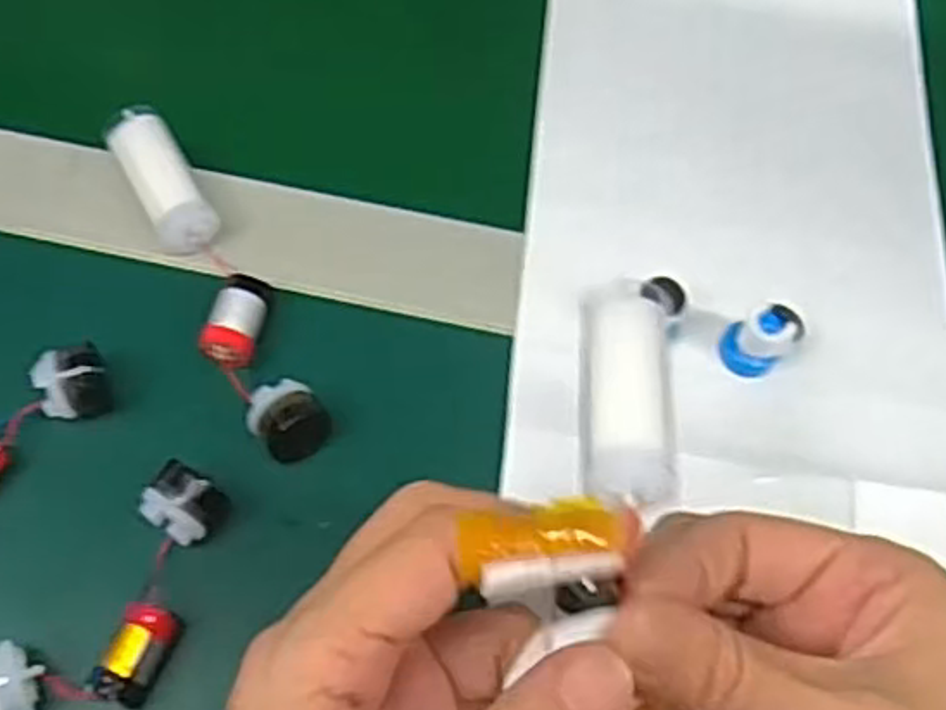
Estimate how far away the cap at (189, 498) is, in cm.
32.3
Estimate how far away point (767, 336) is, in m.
0.350
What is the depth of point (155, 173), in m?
0.368
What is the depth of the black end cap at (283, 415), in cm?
34.0
